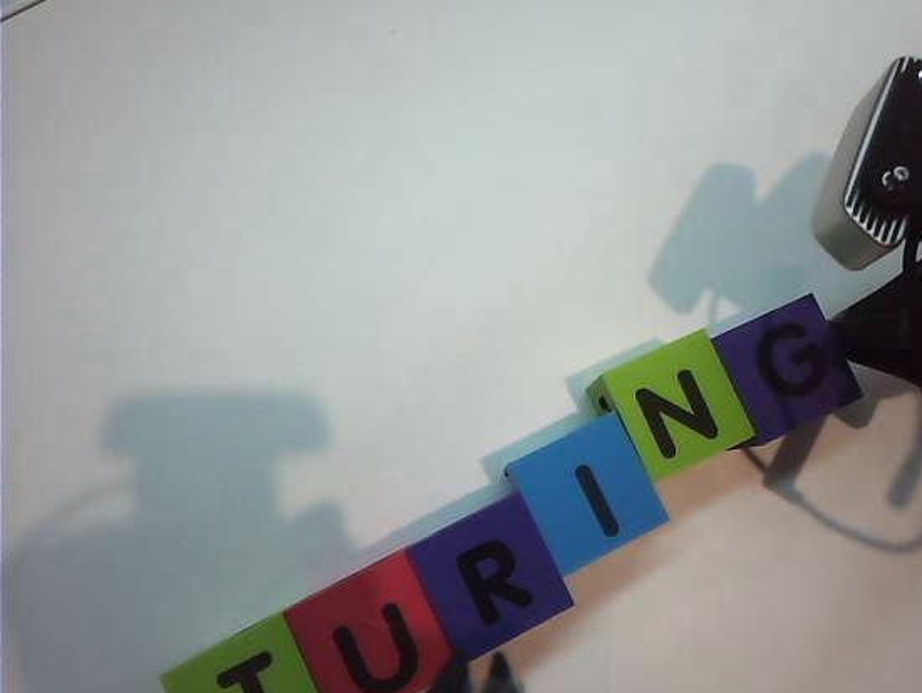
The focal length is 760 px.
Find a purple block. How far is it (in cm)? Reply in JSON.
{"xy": [783, 358], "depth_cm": 32.3}
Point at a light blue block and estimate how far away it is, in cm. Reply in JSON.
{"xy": [587, 489], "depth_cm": 30.9}
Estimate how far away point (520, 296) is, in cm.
37.0
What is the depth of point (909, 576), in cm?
36.7
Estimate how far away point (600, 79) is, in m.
0.388
